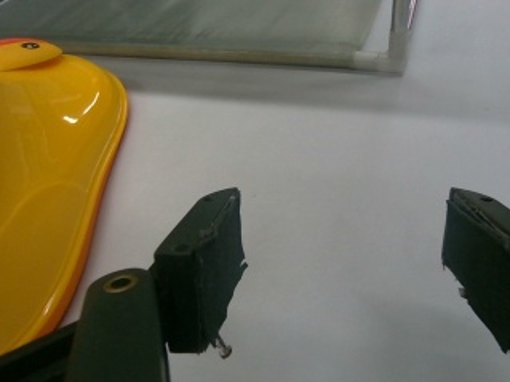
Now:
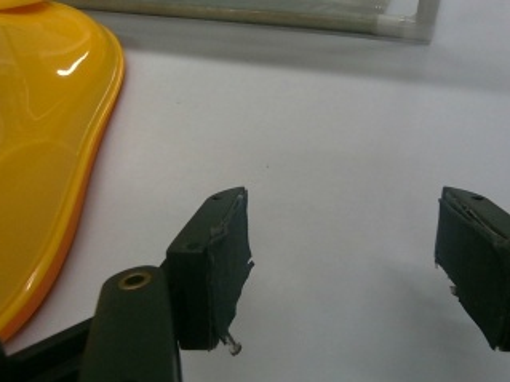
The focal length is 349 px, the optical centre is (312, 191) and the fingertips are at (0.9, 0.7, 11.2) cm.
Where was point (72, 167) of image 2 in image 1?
[83, 203]
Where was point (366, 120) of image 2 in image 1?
[345, 149]
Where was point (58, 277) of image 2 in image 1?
[71, 300]
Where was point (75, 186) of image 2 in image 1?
[86, 219]
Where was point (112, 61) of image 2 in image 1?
[117, 104]
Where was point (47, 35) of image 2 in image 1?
[60, 86]
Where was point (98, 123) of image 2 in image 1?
[105, 162]
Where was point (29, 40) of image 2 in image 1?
[45, 92]
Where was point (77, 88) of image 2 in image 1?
[88, 130]
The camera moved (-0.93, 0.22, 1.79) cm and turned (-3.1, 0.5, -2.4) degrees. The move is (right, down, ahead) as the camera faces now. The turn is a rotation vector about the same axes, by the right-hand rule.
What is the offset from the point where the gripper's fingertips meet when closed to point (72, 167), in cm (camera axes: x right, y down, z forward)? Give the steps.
Match in image 1: (83, 203)
Lens distortion: small
Corrected for the turn = (83, 203) rotated by (3.1, -0.5, 2.4) degrees = (79, 174)
Shift in x = 79 − 72 = 7 px, too small to triangulate
Depth ≈ 15.7 cm
Right of the camera = (x − centre x) × depth / focal length = (72 − 312) × 15.7 / 349 = -10.8 cm
Down from the camera = (y − centre y) × depth / focal length = (167 − 191) × 15.7 / 349 = -1.1 cm
From the fingertips = (right, down, depth) − fingertips = (-10.8, -1.1, 15.7) − (0.9, 0.7, 11.2) = (-11.7, -1.8, 4.5) cm
Would closing now pinch that exact spot? no
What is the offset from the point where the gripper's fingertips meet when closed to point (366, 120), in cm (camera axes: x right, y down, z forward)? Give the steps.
Match in image 1: (345, 149)
Lens distortion: small
Corrected for the turn = (345, 149) rotated by (3.1, -0.5, 2.4) degrees = (344, 131)
Shift in x = 344 − 366 = -22 px
Pixels from centre = 344 − 312 = 32 px
Depth = (focal length × move right − pixels from centre × move ahead) / shift = (349 × (-0.93) − 32 × 1.79) / (-22) = (-324.57 − 57.28) / (-22) = -381.85 / (-22) = 17.4 cm
Right of the camera = (x − centre x) × depth / focal length = (366 − 312) × 17.4 / 349 = 2.7 cm
Down from the camera = (y − centre y) × depth / focal length = (120 − 191) × 17.4 / 349 = -3.5 cm
From the fingertips = (right, down, depth) − fingertips = (2.7, -3.5, 17.4) − (0.9, 0.7, 11.2) = (1.8, -4.2, 6.2) cm
Would closing now pinch that exact spot? no
